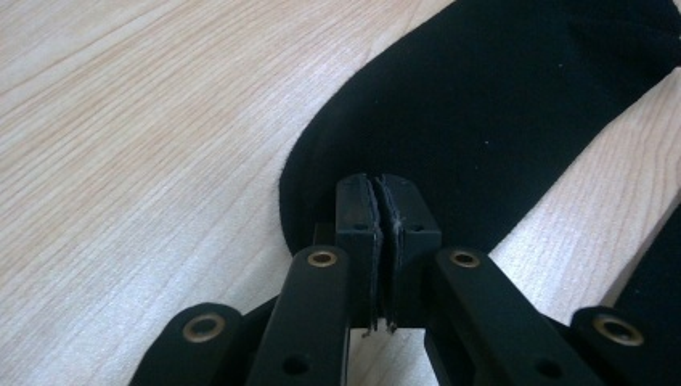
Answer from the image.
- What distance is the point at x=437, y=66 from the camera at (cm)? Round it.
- The point at x=437, y=66 sits about 14 cm away.
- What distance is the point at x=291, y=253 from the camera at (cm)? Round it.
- The point at x=291, y=253 sits about 11 cm away.
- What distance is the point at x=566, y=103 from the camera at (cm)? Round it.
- The point at x=566, y=103 sits about 14 cm away.
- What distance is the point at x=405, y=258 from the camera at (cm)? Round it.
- The point at x=405, y=258 sits about 8 cm away.
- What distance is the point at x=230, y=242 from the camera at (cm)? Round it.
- The point at x=230, y=242 sits about 11 cm away.
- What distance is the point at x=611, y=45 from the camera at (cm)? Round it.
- The point at x=611, y=45 sits about 15 cm away.
